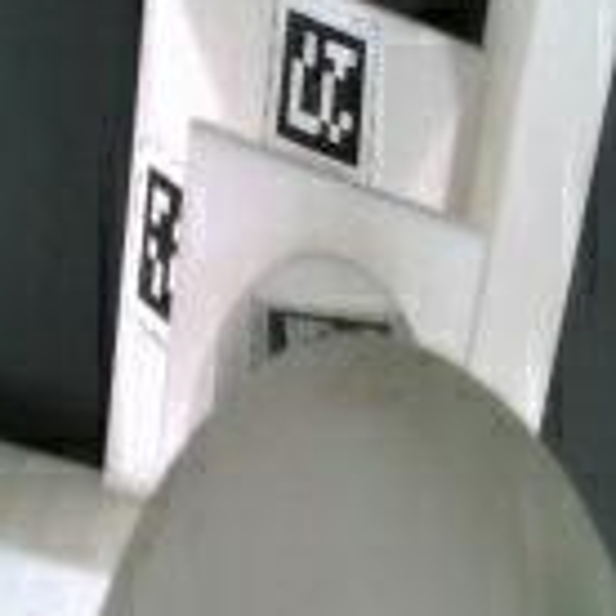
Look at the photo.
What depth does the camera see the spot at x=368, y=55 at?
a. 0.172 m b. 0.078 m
a
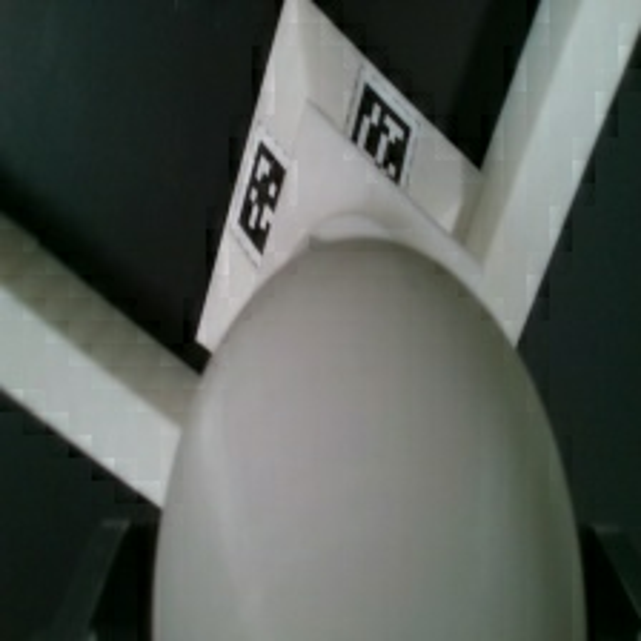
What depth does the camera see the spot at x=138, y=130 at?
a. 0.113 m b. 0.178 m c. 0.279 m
b
